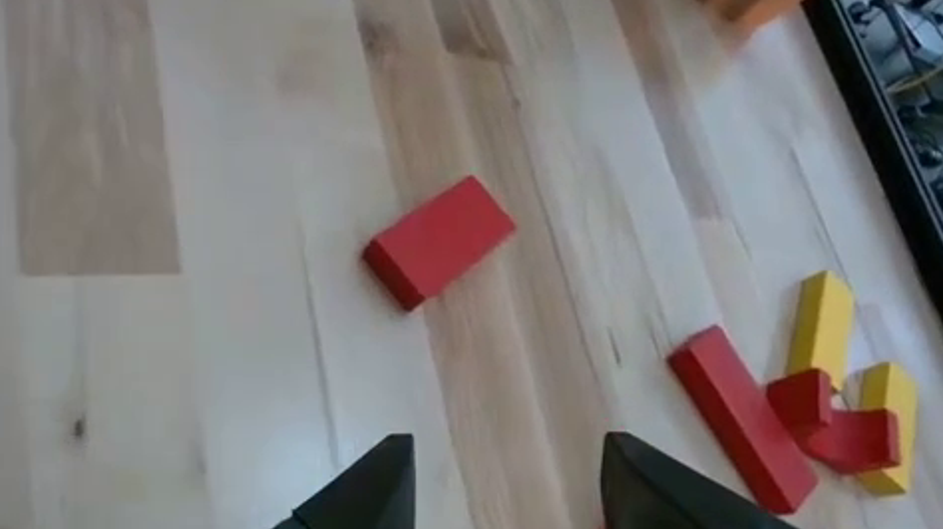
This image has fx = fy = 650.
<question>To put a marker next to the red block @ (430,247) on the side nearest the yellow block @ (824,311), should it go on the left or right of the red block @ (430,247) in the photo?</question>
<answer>right</answer>
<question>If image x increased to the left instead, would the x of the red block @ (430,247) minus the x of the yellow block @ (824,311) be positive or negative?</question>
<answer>positive</answer>
